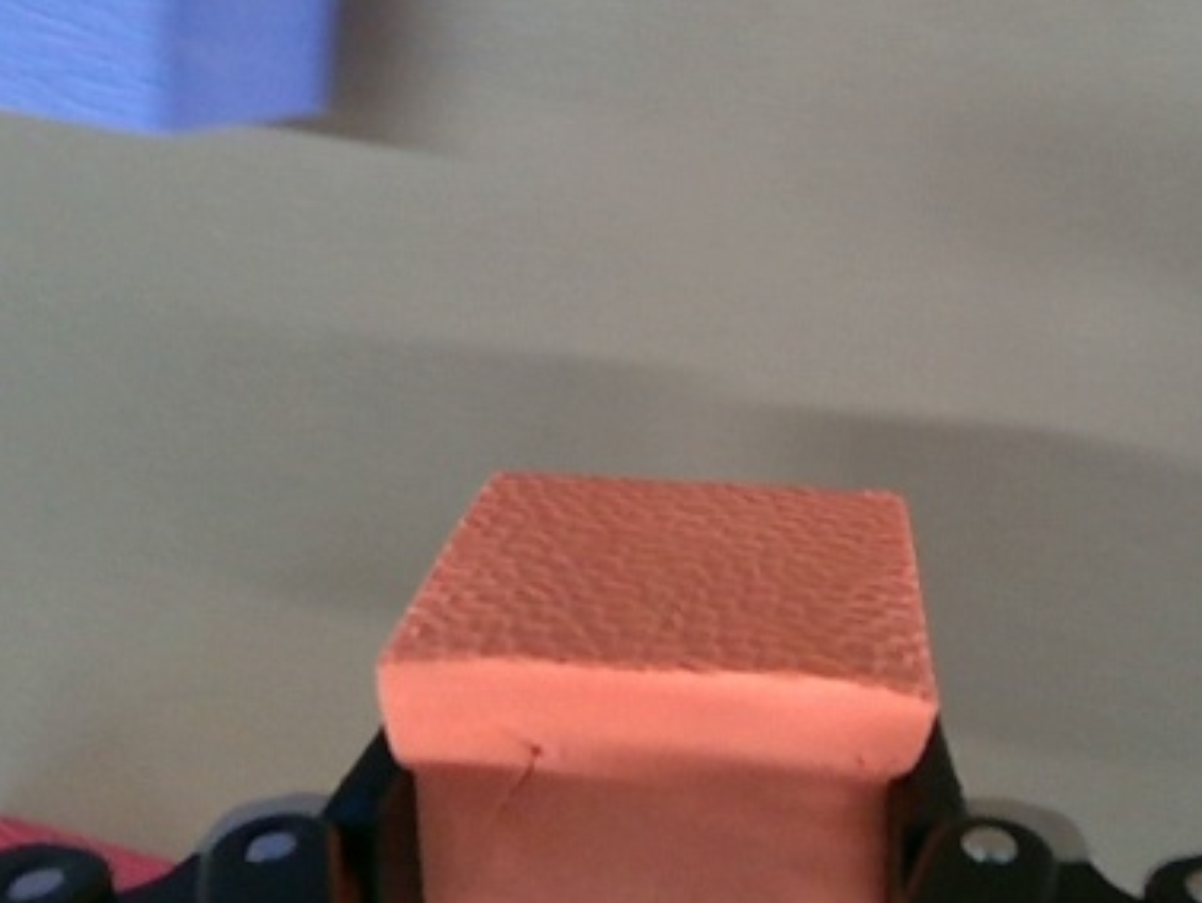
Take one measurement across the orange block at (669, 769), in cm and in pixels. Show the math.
Physical span ≈ 5.3 cm
Opposite edges: (414, 769), (907, 769)
Span in the image = 907 − 414 = 493 px
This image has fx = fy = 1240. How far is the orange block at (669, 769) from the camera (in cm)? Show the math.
Depth = focal length × physical span ÷ span in the image = 1240 × 5.3 ÷ 493 = 13.3 cm
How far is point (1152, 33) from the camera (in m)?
0.231
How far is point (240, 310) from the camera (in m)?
0.269
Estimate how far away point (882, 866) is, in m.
0.138
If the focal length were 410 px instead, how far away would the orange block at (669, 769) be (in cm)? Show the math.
Depth = focal length × physical span ÷ span in the image = 410 × 5.3 ÷ 493 = 4.4 cm
